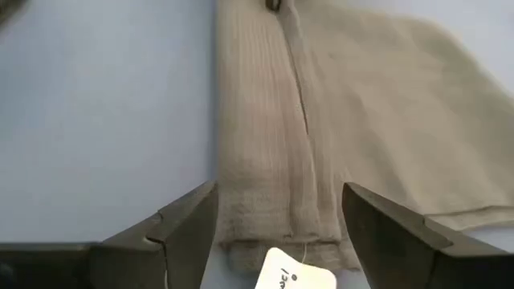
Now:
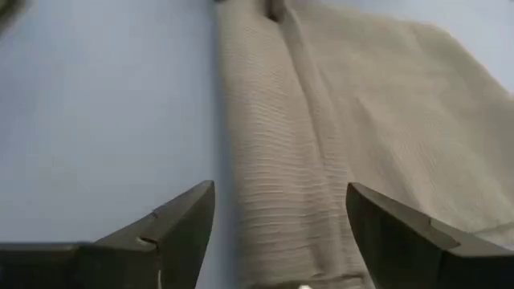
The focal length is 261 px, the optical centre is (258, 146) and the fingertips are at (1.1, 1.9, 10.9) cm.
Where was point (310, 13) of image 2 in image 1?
[309, 6]
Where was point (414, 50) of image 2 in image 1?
[413, 47]
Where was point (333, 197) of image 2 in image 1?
[320, 179]
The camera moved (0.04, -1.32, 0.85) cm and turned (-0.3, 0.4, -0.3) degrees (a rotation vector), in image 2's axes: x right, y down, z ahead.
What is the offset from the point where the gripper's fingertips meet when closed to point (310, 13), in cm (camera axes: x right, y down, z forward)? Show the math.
Match in image 1: (309, 6)
Lens distortion: small
Corrected for the turn = (309, 6) rotated by (0.3, -0.4, 0.3) degrees = (308, 5)
Parallax in y = 5 − 13 = -8 px, too small to triangulate
Estimated depth ≈ 24.6 cm
Right of the camera = (x − centre x) × depth / focal length = (310 − 258) × 24.6 / 261 = 4.9 cm
Down from the camera = (y − centre y) × depth / focal length = (13 − 146) × 24.6 / 261 = -12.5 cm
Offset = (right, down, depth) − fingertips = (4.9, -12.5, 24.6) − (1.1, 1.9, 10.9) = (3.8, -14.4, 13.7) cm
Would closing now pinch that exact spot? no
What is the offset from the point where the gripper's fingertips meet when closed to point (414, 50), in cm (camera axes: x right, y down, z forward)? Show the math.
Match in image 1: (413, 47)
Lens distortion: small
Corrected for the turn = (413, 47) rotated by (0.3, -0.4, 0.3) degrees = (411, 47)
Parallax in x = 411 − 414 = -3 px, too small to triangulate
Estimated depth ≈ 26.1 cm
Right of the camera ≈ 15.9 cm
Down from the camera ≈ -9.6 cm
Offset = (right, down, depth) − fingertips = (15.9, -9.6, 26.1) − (1.1, 1.9, 10.9) = (14.8, -11.5, 15.2) cm
Would closing now pinch that exact spot? no
